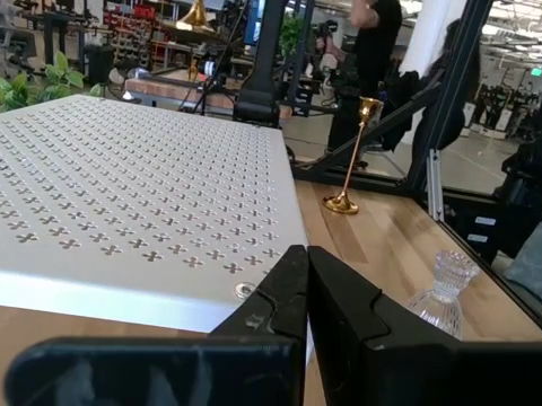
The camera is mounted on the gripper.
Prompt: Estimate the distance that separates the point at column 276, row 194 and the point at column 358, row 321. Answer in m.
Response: 0.153

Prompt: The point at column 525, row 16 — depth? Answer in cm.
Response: 322.4

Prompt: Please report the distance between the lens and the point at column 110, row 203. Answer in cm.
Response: 16.3

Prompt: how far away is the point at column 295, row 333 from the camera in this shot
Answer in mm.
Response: 60

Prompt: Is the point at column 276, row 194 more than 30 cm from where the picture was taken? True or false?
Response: false

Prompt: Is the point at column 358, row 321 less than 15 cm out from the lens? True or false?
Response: true

